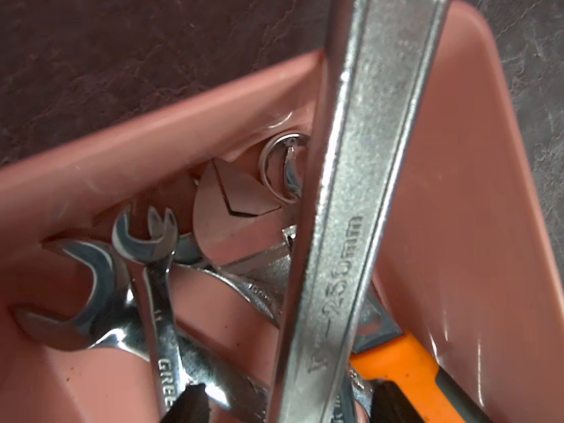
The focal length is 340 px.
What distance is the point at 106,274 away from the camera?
0.129 m

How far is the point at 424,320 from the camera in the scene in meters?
0.144

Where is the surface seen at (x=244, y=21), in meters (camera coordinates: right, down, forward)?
(-0.016, -0.078, 0.150)

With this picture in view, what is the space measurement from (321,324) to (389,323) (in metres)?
0.045

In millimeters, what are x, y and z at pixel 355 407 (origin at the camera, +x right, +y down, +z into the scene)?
(27, 66, 125)

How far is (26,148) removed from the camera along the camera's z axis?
126 millimetres

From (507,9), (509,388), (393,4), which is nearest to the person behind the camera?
(393,4)

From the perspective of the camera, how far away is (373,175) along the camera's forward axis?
0.079 m

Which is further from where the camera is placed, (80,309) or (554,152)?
(554,152)

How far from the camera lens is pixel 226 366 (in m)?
0.146

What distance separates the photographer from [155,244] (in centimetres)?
13.0

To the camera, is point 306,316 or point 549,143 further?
point 549,143

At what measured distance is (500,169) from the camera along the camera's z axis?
9.4 cm

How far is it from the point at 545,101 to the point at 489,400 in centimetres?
17.9

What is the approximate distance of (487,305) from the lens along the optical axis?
11.6cm

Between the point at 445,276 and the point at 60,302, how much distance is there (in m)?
0.141

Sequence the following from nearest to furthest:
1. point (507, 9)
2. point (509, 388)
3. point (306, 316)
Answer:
point (306, 316), point (509, 388), point (507, 9)

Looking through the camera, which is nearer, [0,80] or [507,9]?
[0,80]

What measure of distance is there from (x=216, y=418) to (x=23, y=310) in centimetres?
8.3

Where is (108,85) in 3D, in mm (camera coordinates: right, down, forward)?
(-67, -46, 134)

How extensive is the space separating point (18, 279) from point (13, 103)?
59mm

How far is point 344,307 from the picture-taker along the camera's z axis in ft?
0.310

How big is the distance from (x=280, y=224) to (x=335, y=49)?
70 mm
